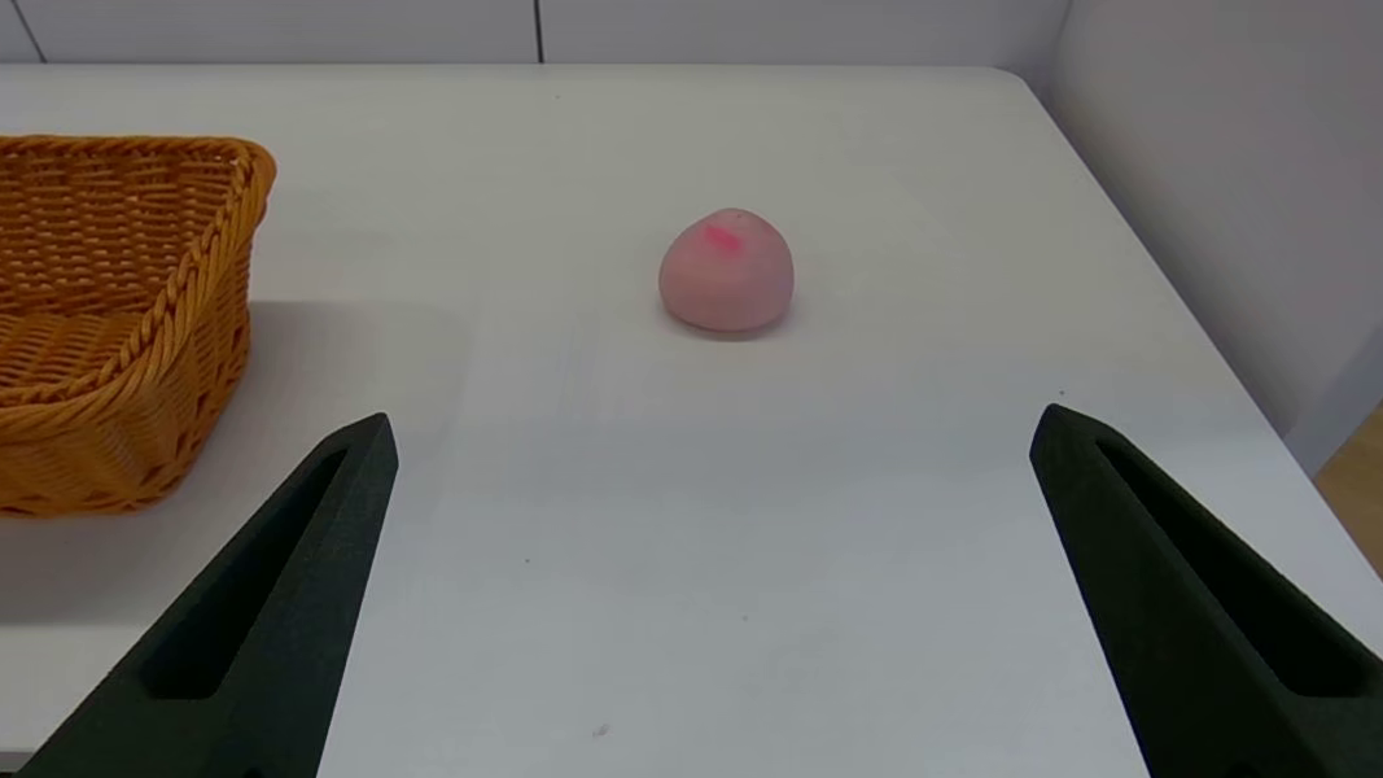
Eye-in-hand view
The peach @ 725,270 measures 2.5 inches across.
